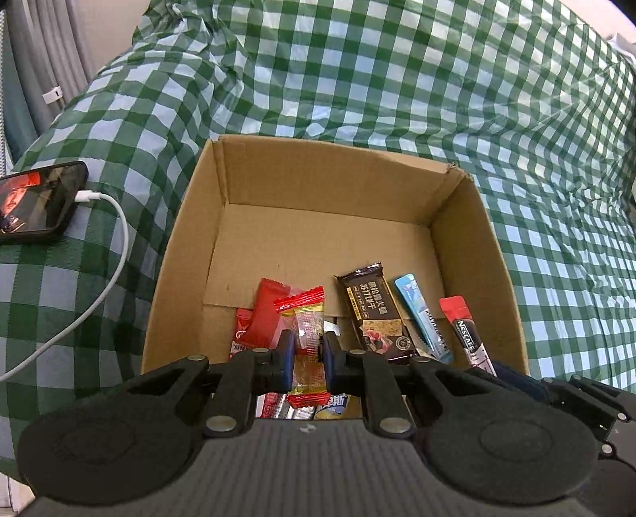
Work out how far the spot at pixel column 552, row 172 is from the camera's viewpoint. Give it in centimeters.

Measured from the camera, the spot at pixel column 552, row 172 is 51 cm away.

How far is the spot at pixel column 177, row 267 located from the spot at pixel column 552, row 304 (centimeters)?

Going straight from the spot at pixel column 177, row 267 to the spot at pixel column 552, row 304 covers 51 cm.

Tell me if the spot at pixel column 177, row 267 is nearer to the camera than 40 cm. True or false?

true

